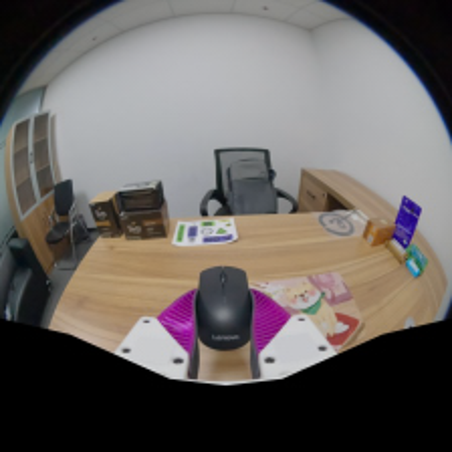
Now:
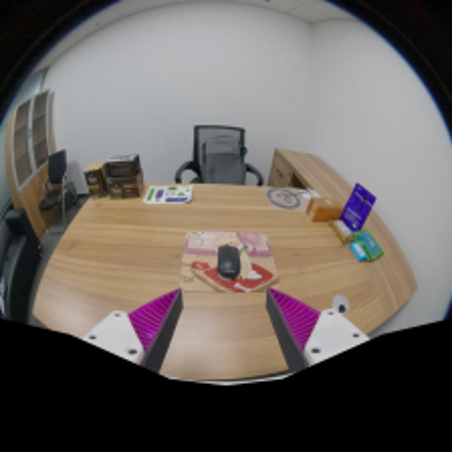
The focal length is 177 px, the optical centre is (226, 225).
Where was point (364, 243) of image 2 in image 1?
[415, 257]
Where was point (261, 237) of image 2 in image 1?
[334, 277]
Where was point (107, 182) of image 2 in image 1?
[121, 218]
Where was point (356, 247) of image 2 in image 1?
[411, 264]
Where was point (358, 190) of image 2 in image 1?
[405, 204]
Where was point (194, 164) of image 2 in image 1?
[218, 192]
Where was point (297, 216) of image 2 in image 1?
[357, 243]
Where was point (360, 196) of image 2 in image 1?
[407, 210]
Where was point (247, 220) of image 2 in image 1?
[312, 258]
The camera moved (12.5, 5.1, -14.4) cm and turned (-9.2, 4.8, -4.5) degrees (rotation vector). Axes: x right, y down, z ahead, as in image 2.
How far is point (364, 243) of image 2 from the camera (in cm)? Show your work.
Match in image 1: (415, 257)
Lens distortion: too large to triangulate
Estimated depth ~ 54.7 cm
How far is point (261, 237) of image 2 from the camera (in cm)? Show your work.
Match in image 1: (334, 277)
Lens distortion: too large to triangulate
Estimated depth ~ 55.8 cm
